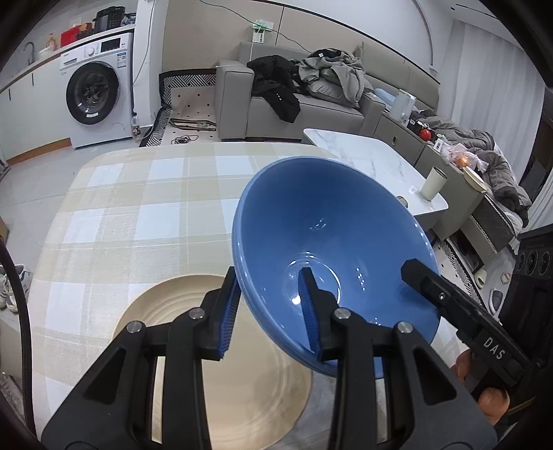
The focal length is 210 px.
Input: the checked table seen at [138, 207] further than 22 centimetres from cam
Output: Yes.
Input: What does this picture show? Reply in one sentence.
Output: A robotic gripper is holding a blue bowl over a checked table in a room with a grey sofa and a washing machine.
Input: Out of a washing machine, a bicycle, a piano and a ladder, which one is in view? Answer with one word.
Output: Washer
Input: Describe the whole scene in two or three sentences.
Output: A black gripper holds a blue bowl above a table with a pale checked covering, where a round cream plate or tray also sits. Behind the table is a grey sofa with dark and grey clothes piled on it. A white washing machine stands under a counter at the left, and a light curtain hangs at the right.
Input: Which is closer to the camera if you compare the point at [293, 218] and the point at [231, 93]?
Output: The point at [293, 218].
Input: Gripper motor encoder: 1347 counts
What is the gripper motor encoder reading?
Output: 1347 counts
Input: Say the depth of the point at [318, 57]. Don't use digits.
Output: One hundred eighty-seven centimetres.
